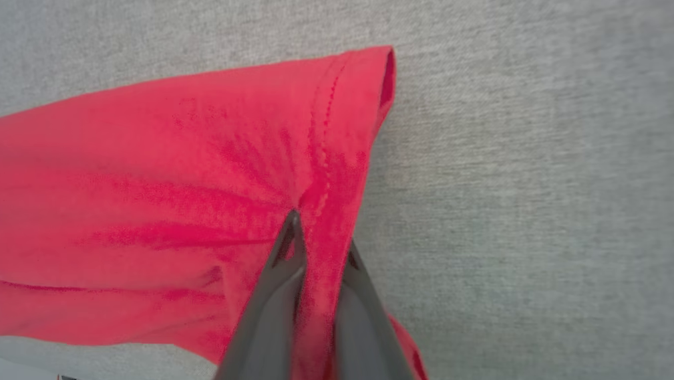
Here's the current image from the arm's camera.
Is pixel (386, 29) or is pixel (31, 219) the farther one from the camera? Return JSON.
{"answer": "pixel (31, 219)"}
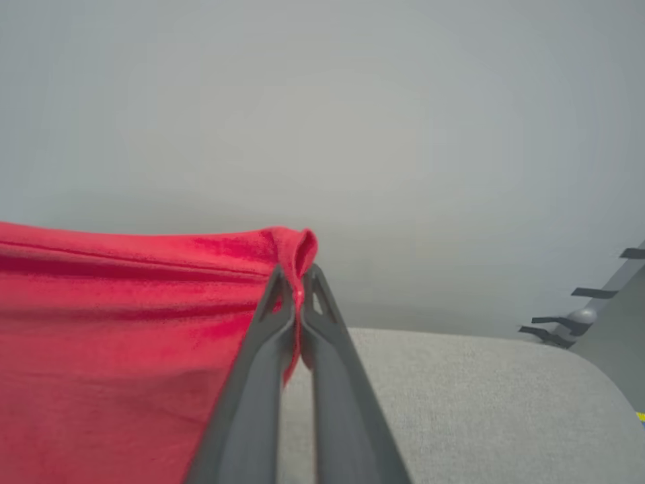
Is pixel (483, 374) or is pixel (507, 453) the farther one from the camera? Return JSON.
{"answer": "pixel (483, 374)"}
